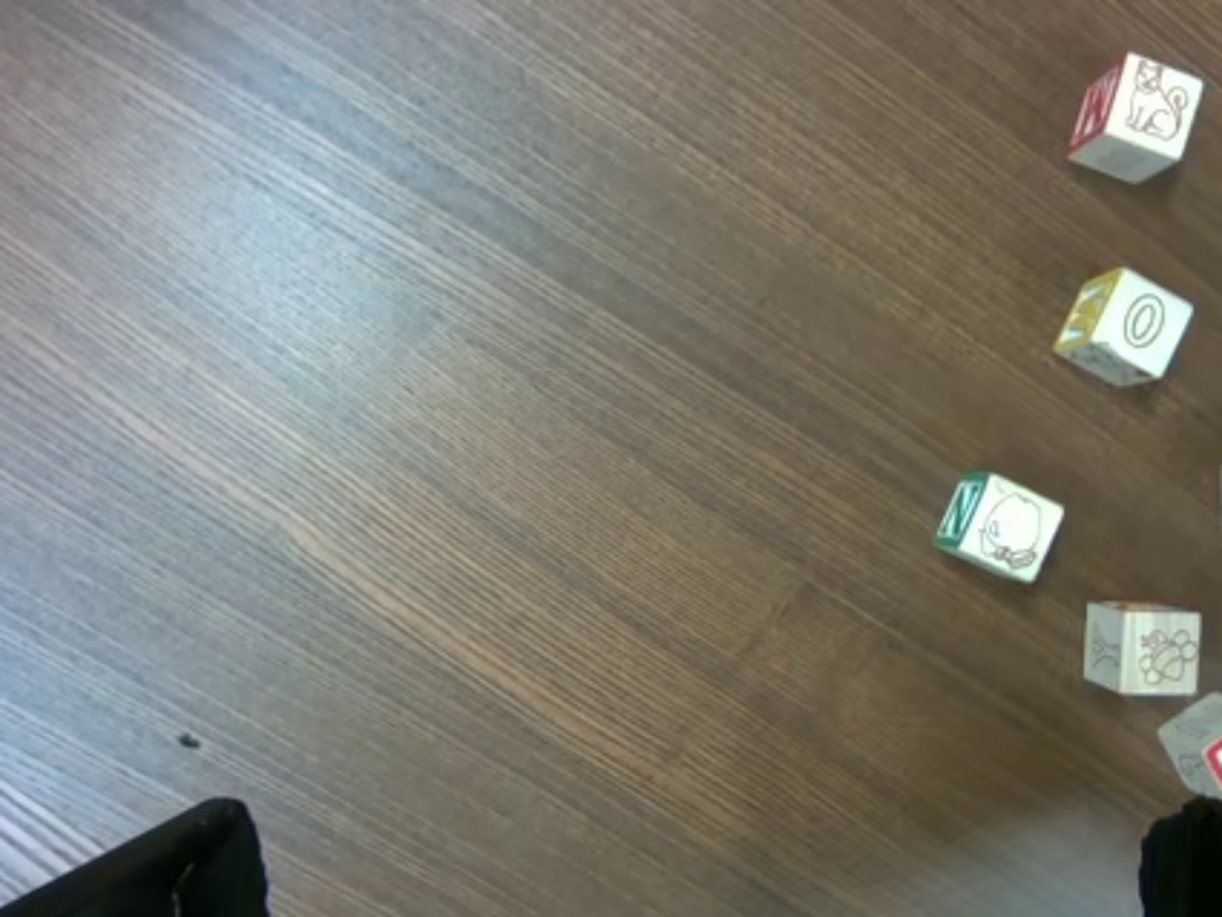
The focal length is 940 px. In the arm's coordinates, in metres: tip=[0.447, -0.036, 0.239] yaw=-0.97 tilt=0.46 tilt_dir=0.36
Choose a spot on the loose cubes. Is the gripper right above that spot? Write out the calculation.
Loose cubes: at (1142, 645)
Where the gripper would land: (638, 601)
Offset right in the picture ~ 0.180 m
Offset up in the picture ~ -0.013 m
Picture right, in the arm's axes = (cos(yaw), sin(yaw)) = (cos(-0.97), sin(-0.97)) = (0.565, -0.825)
Picture up, in the arm's axes = (-sin(yaw), cos(yaw)) = (0.825, 0.565)
Move = offset right * picture right + offset up * picture up = 0.180 * (0.565, -0.825) + (-0.013) * (0.825, 0.565) = (0.091, -0.156) m
New position = tip + move = (0.447, -0.036) + (0.091, -0.156) = (0.538, -0.192) m
Length of the move = sqrt(0.091**2 + (-0.156)**2) = 0.181 m
Lined up (within 0.02 m)? 0.181 >= 0.02, so no
